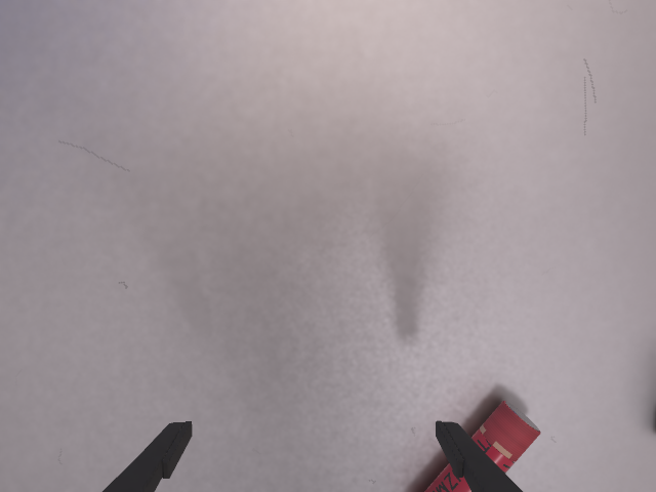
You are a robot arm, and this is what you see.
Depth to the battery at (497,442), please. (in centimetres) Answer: Roughly 15.4cm
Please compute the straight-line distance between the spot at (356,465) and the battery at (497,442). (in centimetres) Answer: Roughly 4.8cm
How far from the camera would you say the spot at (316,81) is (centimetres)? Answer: Roughly 15.2cm
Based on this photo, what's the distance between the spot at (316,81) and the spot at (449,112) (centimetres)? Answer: Roughly 4.3cm
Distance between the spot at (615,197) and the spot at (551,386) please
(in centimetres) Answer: Roughly 6.6cm
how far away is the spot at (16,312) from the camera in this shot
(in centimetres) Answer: Roughly 16.2cm
